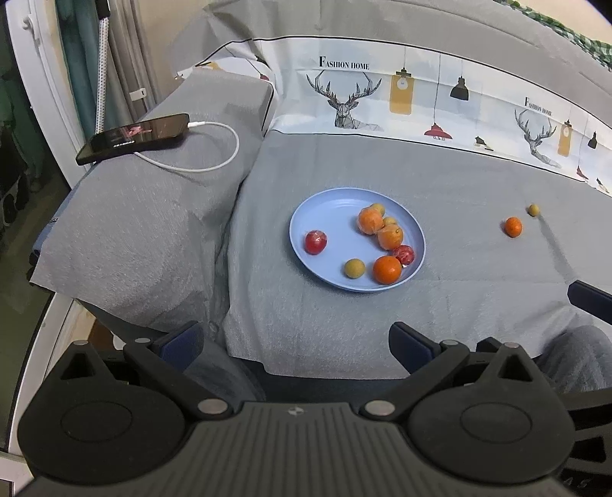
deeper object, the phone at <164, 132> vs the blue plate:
blue plate
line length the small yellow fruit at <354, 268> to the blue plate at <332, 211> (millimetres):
120
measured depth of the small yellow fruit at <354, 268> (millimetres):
363
